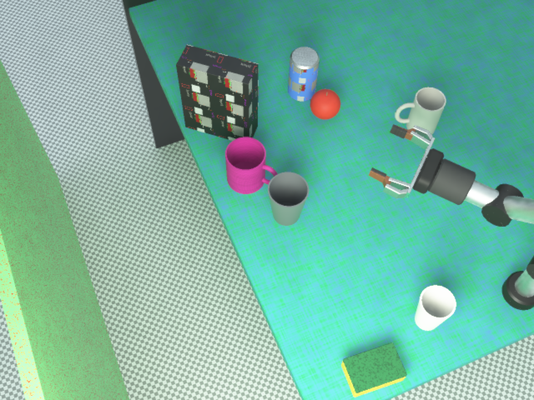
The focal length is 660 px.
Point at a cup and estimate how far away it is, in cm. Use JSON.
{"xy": [435, 306], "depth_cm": 128.5}
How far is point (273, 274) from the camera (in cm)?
133.9
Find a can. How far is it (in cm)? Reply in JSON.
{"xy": [303, 73], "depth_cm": 147.1}
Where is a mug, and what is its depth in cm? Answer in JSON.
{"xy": [420, 114], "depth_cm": 145.0}
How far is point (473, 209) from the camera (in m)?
1.422
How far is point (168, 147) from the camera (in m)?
2.260
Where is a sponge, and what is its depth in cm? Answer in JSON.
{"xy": [373, 369], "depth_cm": 121.0}
